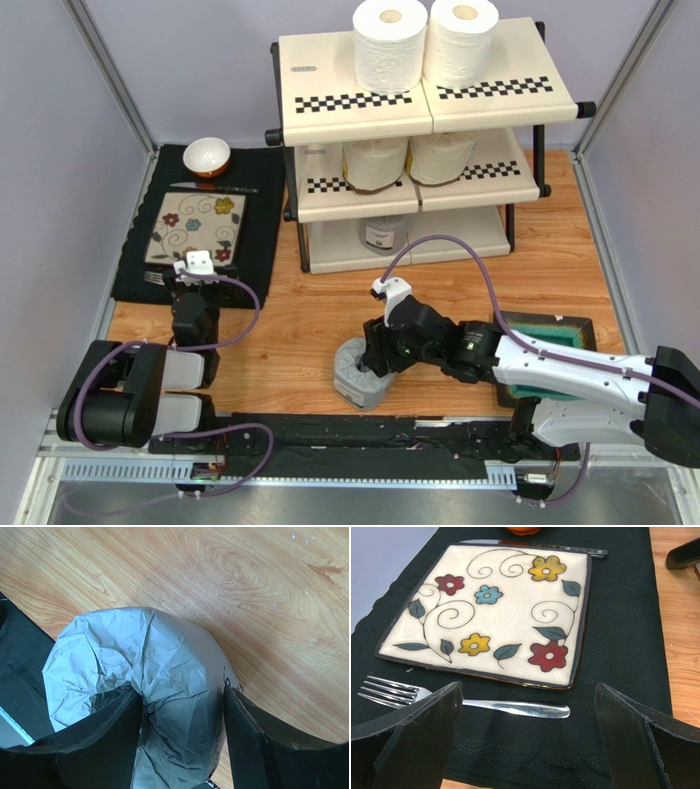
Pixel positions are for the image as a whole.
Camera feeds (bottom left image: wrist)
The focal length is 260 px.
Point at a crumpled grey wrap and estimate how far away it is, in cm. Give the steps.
Pixel: (127, 651)
Endpoints: (76, 616), (214, 770)
Size in the image = sqrt((214 - 76)^2 + (770 - 616)^2) = 207 px
Physical size: about 11.1 cm
Distance = focal length * physical size / size in the image = 260 * 11.1 / 207 = 13.9 cm
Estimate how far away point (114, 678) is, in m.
0.130
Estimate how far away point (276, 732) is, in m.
0.080
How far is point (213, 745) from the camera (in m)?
0.134
